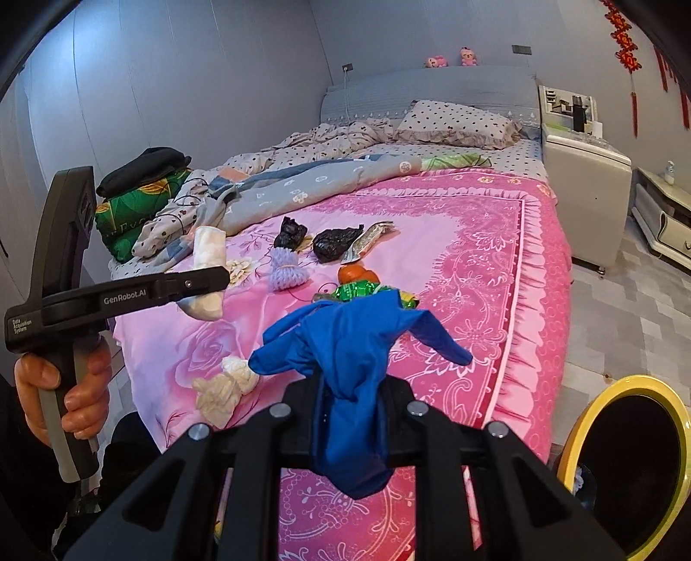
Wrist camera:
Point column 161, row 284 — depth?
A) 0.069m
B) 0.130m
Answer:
B) 0.130m
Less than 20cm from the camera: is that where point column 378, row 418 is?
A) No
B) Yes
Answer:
B) Yes
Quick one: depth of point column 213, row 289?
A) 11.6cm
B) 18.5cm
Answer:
B) 18.5cm
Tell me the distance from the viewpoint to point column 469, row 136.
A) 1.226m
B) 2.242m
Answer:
A) 1.226m
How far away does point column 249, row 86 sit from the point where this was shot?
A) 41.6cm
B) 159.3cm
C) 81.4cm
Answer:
B) 159.3cm
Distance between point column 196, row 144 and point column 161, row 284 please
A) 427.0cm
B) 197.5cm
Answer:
B) 197.5cm
